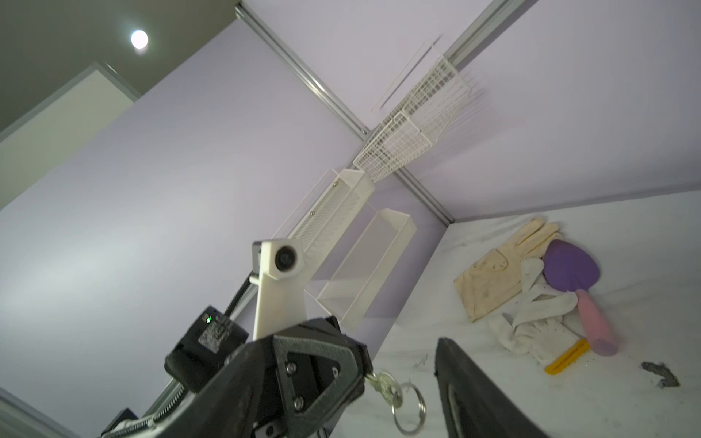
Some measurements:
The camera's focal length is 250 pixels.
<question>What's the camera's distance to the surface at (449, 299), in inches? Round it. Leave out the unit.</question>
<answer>25</answer>
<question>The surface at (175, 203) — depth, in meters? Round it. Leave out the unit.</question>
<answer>0.65</answer>
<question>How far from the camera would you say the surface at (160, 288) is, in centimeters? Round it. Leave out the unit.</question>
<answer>62</answer>
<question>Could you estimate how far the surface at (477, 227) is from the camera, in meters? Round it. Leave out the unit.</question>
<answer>0.72</answer>
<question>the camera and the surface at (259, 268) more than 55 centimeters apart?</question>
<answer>No.</answer>
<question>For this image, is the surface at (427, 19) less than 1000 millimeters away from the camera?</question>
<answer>Yes.</answer>
